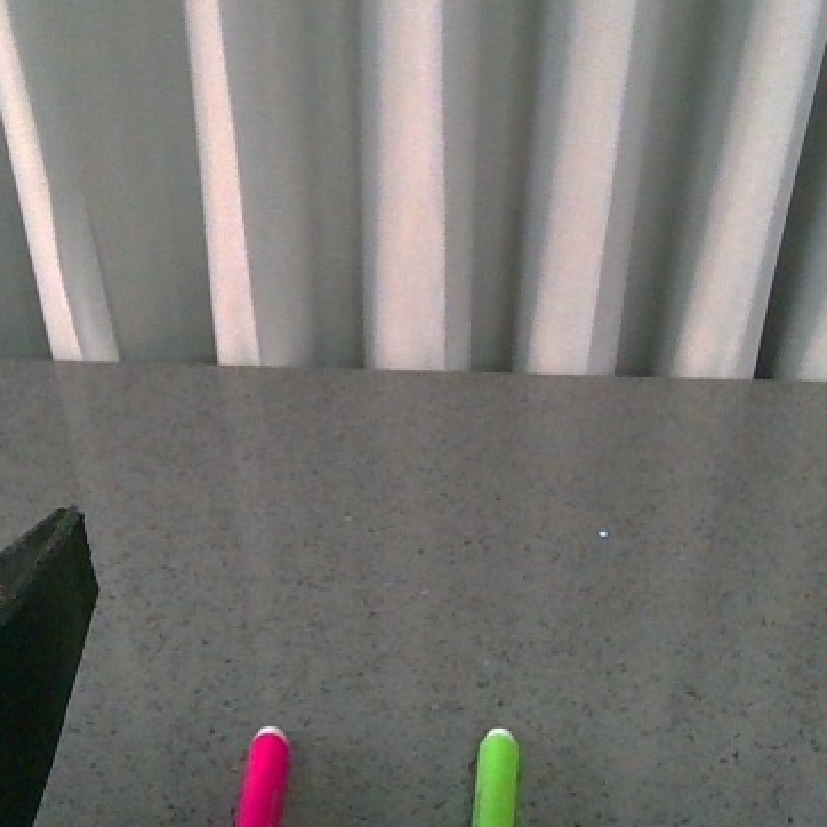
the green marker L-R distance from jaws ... right by 3.8 cm
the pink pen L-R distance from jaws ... left by 5.3 cm
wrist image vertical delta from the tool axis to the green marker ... down by 26.5 cm
